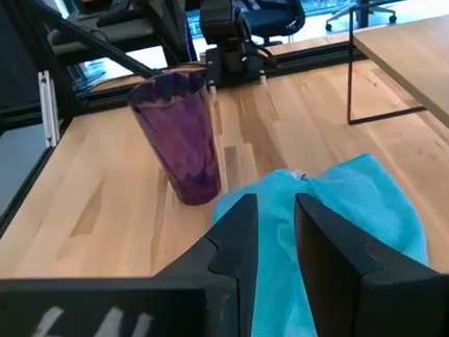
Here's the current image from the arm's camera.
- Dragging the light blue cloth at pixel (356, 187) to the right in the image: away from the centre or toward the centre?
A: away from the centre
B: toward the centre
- A
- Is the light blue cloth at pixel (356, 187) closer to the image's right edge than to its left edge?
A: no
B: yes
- B
